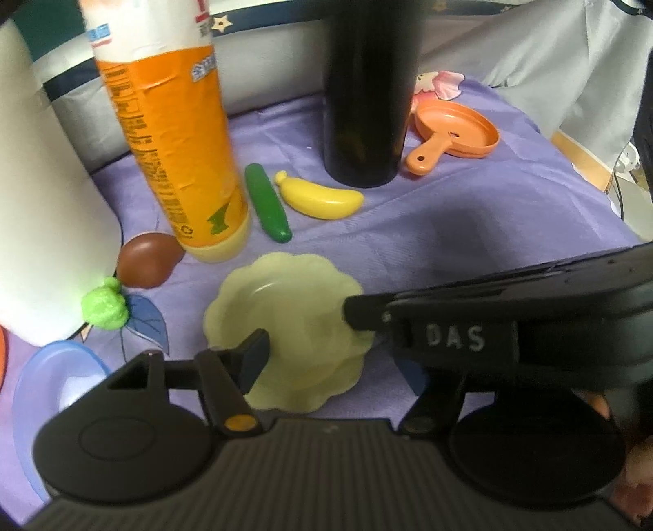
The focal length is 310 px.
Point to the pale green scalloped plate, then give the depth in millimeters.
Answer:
(294,323), 168 millimeters

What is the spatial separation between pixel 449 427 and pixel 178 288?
0.179m

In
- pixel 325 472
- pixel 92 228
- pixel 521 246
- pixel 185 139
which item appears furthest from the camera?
pixel 521 246

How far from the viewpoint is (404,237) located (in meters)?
0.206

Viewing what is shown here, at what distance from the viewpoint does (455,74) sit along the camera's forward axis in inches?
12.49

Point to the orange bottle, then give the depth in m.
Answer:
[176,135], 0.111 m

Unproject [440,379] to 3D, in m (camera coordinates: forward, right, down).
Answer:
(0.082, 0.034, 0.036)

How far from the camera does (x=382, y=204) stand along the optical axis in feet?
0.726

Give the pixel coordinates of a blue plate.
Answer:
(53, 380)

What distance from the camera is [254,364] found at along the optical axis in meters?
0.117

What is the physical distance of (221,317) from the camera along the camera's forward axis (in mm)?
165

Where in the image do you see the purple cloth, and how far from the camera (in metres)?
(469, 229), 0.213 metres

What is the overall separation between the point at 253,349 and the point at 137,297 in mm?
115

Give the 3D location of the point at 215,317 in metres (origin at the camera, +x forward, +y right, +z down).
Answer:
(0.164, -0.066, 0.032)

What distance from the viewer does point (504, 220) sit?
0.719ft

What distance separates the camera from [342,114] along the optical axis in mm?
190

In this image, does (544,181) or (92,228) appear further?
(544,181)

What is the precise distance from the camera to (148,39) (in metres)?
0.072

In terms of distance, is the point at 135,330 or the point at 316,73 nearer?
the point at 135,330

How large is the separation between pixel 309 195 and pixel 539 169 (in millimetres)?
256

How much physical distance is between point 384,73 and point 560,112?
40.5 cm
